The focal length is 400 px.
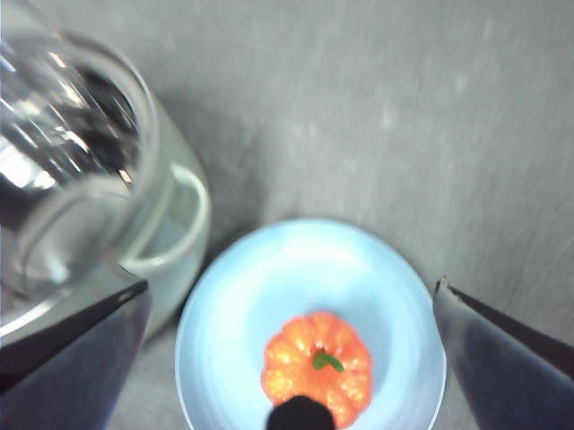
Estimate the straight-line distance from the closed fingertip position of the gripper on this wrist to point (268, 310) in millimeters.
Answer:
213

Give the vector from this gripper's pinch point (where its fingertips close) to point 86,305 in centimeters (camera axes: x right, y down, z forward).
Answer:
(-11.8, 2.6, 9.8)

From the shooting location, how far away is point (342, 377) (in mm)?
261

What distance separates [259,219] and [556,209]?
0.263 m

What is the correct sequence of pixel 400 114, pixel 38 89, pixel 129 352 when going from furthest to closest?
1. pixel 400 114
2. pixel 38 89
3. pixel 129 352

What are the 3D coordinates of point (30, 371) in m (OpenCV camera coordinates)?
(-0.050, 0.030, 0.076)

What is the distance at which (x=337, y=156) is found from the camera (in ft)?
1.319

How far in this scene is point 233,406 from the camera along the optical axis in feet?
1.013

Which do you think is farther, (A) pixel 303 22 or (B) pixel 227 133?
(A) pixel 303 22

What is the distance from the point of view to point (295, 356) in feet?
0.876

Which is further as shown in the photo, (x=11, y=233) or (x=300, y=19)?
(x=300, y=19)

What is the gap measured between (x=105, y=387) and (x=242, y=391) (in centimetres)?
23.3

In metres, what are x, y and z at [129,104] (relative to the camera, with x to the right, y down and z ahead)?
(-0.116, -0.077, 0.287)

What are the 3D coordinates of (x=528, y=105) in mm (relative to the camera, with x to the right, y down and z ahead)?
(234, -109, 406)

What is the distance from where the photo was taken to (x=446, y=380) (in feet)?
1.010

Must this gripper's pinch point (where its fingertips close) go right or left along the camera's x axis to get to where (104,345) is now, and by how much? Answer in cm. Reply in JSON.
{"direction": "left", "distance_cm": 4.6}

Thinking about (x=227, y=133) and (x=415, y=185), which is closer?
(x=415, y=185)

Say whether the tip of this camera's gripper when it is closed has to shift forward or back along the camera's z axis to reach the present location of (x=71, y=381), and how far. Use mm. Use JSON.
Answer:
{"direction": "back", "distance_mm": 46}

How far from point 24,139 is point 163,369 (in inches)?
8.79

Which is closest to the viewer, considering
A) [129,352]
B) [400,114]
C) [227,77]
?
[129,352]

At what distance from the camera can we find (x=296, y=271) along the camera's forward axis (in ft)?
1.145

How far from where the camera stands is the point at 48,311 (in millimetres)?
218

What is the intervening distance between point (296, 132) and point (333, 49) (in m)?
0.120

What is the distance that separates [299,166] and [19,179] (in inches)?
9.68

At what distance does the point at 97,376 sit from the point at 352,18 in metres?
0.487

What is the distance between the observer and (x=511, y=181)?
37.1 centimetres

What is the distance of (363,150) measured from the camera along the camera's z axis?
1.320ft
